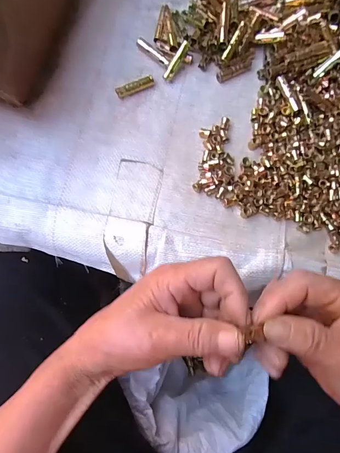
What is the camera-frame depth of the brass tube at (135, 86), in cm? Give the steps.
Opposite edges: (116, 94), (154, 79)
Actual span across the line of sight ≈ 4.1 cm
Span in pixels = √((154 - 116)² + (94 - 79)²) = 41 px
Focal length ≈ 320 px
Depth = focal length × actual span / span in pixels = 320 × 4.1 / 41 = 32.0 cm
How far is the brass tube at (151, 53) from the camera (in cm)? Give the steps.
Opposite edges: (136, 40), (168, 64)
Actual span across the line of sight ≈ 4.1 cm
Span in pixels = √((168 - 136)² + (64 - 40)²) = 40 px
Depth = focal length × actual span / span in pixels = 320 × 4.1 / 40 = 32.8 cm
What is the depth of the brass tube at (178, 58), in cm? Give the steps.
Opposite edges: (188, 41), (166, 81)
Actual span across the line of sight ≈ 4.5 cm
Span in pixels = √((188 - 166)² + (81 - 41)²) = 46 px
Depth = focal length × actual span / span in pixels = 320 × 4.5 / 46 = 31.3 cm
